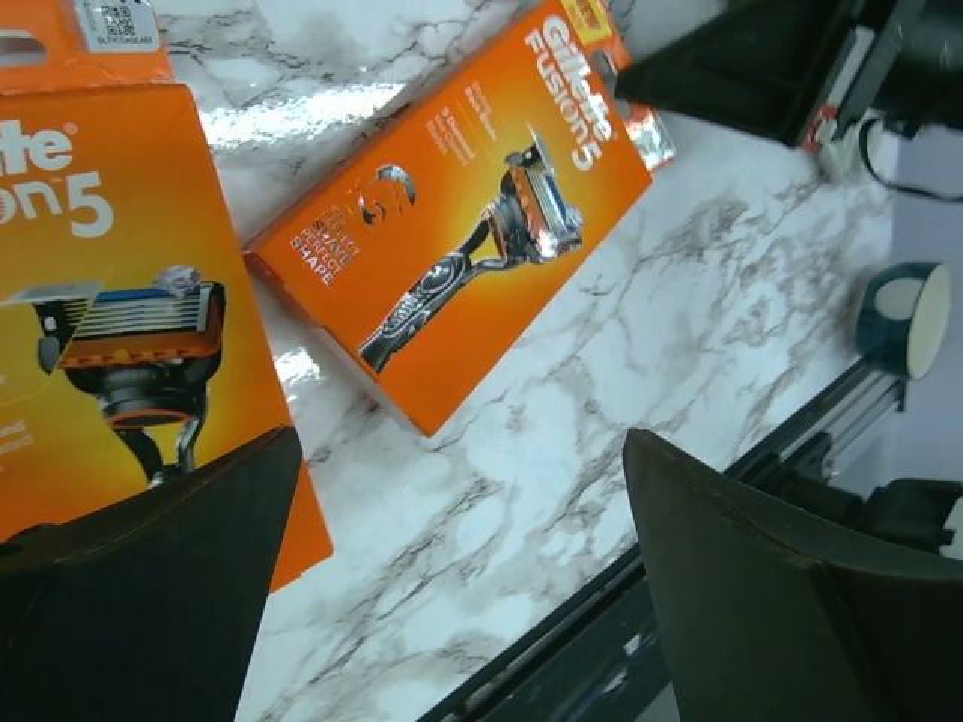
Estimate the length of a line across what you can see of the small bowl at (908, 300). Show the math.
Real span ≈ 10.3 cm
Edges: (890, 371), (917, 263)
Apparent span = √((917 − 890)² + (371 − 263)²) = 111 px
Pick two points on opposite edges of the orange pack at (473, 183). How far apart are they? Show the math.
Real span ≈ 10.2 cm
Edges: (405, 112), (566, 279)
Apparent span = √((566 − 405)² + (279 − 112)²) = 232 px
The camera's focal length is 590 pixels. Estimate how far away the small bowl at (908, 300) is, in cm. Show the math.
Distance from the camera = focal length × real span ÷ apparent span = 590 × 10.3 ÷ 111 = 54.7 cm
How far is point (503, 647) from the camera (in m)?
0.353
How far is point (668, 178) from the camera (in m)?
0.366
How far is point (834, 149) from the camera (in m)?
0.487
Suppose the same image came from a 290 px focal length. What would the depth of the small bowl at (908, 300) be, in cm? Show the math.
Distance from the camera = focal length × real span ÷ apparent span = 290 × 10.3 ÷ 111 = 26.9 cm
